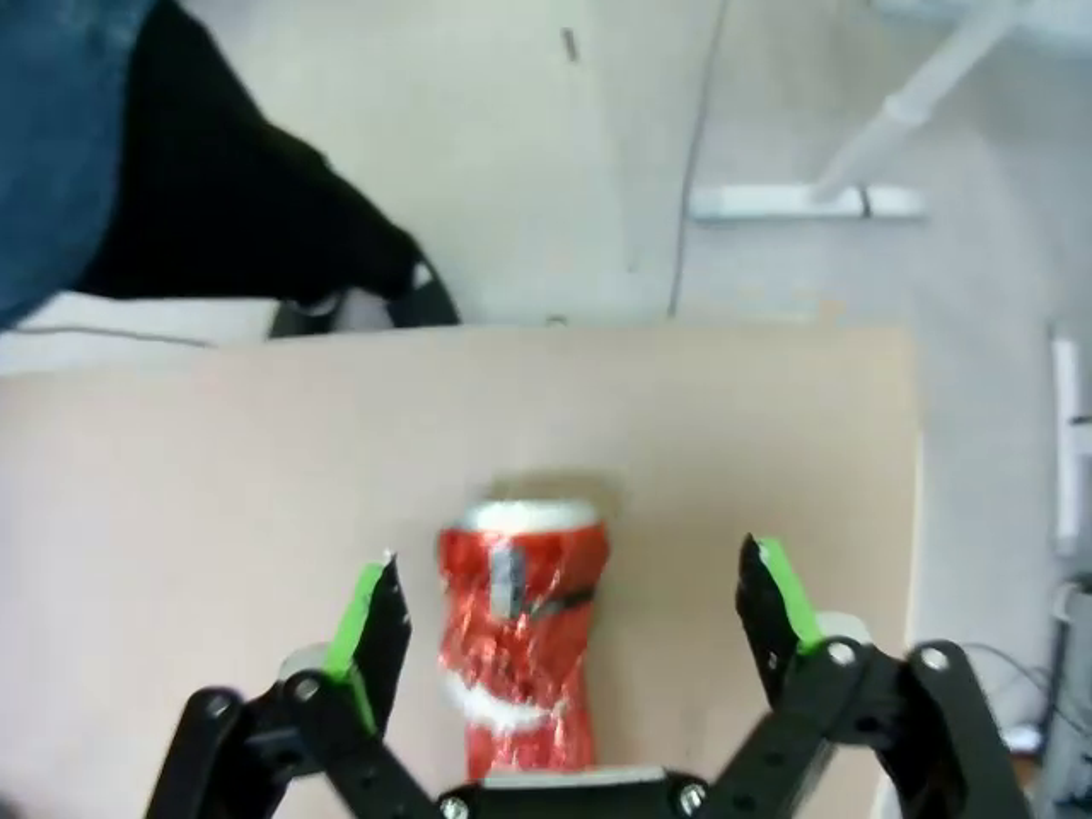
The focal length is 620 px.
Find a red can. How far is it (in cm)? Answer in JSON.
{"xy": [521, 562], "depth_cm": 17.2}
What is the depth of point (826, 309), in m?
1.06
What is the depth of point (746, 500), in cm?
21.3
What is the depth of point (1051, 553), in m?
1.00
